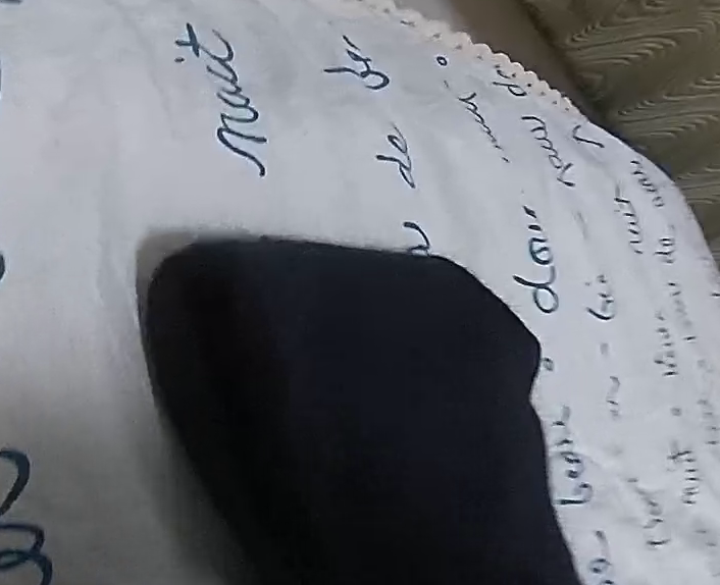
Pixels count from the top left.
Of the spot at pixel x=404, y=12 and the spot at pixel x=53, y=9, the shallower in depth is the spot at pixel x=53, y=9.
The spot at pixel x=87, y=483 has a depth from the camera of 4.5 inches.
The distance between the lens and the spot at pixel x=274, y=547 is 5.0 inches.
